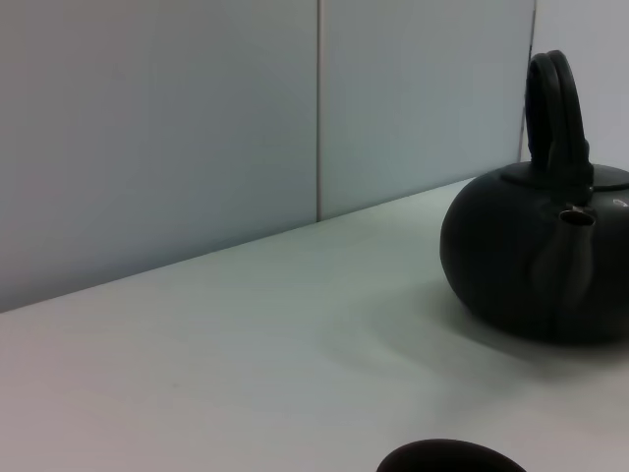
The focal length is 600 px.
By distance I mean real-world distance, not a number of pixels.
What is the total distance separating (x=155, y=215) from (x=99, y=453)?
0.242 m

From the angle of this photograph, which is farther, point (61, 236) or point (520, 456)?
point (61, 236)

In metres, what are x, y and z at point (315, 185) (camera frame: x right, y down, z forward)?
(0.008, -0.052, 0.582)

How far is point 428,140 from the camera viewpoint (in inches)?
27.09

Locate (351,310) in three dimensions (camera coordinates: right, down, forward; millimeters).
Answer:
(28, 47, 387)

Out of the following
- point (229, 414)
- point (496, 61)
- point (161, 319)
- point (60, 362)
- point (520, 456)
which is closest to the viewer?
point (520, 456)

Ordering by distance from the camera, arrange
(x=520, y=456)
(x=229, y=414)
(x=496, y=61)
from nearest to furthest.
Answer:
1. (x=520, y=456)
2. (x=229, y=414)
3. (x=496, y=61)

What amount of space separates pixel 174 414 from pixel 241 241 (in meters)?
0.265

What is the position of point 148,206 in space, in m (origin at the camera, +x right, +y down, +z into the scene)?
(-0.123, -0.025, 0.463)

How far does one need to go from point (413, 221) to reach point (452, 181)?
18.8 cm

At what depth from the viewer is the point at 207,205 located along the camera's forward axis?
1.641 ft

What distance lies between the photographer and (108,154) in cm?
43.2

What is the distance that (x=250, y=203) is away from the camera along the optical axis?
1.740ft

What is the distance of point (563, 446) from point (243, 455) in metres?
0.134

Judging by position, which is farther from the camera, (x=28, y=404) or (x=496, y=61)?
(x=496, y=61)

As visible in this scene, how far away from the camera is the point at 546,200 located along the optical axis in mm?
314

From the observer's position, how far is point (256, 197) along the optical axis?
0.534 metres

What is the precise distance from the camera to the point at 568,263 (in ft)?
0.887

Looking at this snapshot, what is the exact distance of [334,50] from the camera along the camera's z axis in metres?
0.556

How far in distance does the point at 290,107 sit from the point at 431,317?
25.0cm

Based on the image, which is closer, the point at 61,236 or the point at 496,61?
the point at 61,236

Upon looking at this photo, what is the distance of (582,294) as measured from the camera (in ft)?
0.972

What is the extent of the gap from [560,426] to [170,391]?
7.18 inches
